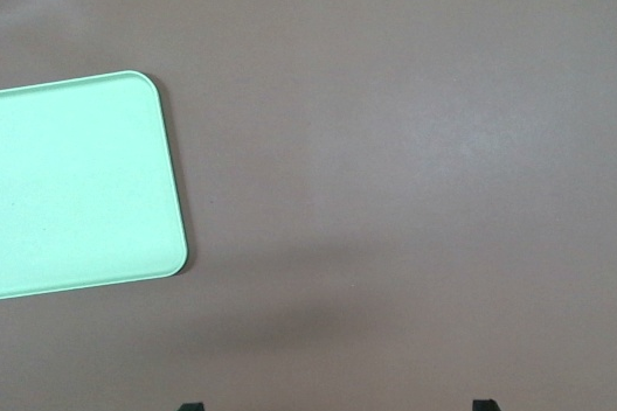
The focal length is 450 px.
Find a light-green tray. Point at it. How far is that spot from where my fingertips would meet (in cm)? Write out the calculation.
Where the fingertips would meet: pixel (340, 408), depth ~ 16.4 cm
Light-green tray: pixel (88, 209), depth ~ 59.3 cm
Forward = object depth - fingertip depth = 59.3 - 16.4 = 42.9 cm
Right of the fingertips ~ -36.2 cm
Down from the fingertips ~ -10.5 cm
Distance = sqrt(forward**2 + right**2 + down**2) = sqrt(42.9**2 + (-36.2)**2 + (-10.5)**2) = 57.1 cm
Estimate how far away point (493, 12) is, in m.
0.551
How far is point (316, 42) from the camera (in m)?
0.563
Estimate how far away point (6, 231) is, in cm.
59.8
